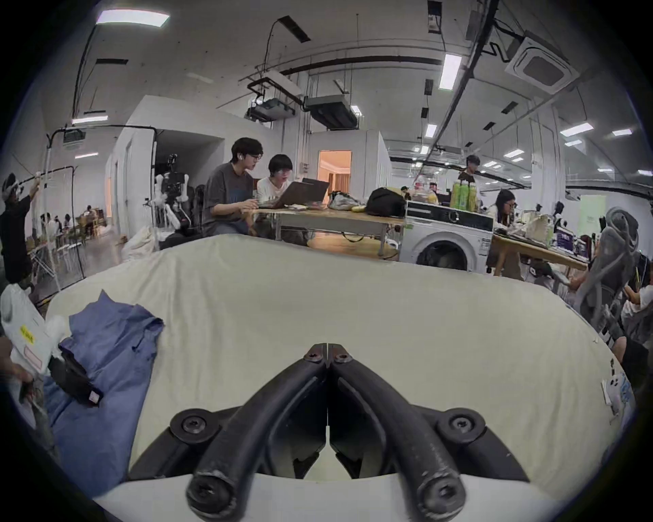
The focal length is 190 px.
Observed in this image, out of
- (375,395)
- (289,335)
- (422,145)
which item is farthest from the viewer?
(422,145)

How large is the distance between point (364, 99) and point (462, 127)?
4190 mm

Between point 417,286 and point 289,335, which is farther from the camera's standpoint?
point 417,286

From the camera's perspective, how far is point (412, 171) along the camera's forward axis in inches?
265.01

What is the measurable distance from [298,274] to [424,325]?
0.402 metres

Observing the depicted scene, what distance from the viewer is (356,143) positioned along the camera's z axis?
5292 millimetres

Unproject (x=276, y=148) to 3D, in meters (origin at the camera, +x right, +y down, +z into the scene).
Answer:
(-1.619, -3.664, 5.442)

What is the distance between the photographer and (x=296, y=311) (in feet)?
1.357

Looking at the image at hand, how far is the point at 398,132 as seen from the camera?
624.1 centimetres

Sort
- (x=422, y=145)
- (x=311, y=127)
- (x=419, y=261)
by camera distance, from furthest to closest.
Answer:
(x=422, y=145), (x=311, y=127), (x=419, y=261)

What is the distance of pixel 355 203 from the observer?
4.065 ft

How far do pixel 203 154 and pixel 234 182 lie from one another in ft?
14.144

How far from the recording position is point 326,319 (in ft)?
1.292

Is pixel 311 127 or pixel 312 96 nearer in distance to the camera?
pixel 312 96

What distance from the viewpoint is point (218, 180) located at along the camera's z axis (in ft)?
4.047

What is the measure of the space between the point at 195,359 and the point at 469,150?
9.518 m

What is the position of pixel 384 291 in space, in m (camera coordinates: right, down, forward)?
(0.166, 0.087, 0.538)

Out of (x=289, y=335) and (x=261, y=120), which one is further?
(x=261, y=120)

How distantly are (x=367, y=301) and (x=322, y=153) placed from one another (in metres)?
6.502

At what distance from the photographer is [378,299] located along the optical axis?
0.490 meters

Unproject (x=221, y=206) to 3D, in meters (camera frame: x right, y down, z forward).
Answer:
(-0.746, -0.388, 1.214)

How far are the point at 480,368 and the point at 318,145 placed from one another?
6755mm

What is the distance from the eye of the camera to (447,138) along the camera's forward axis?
5762 mm
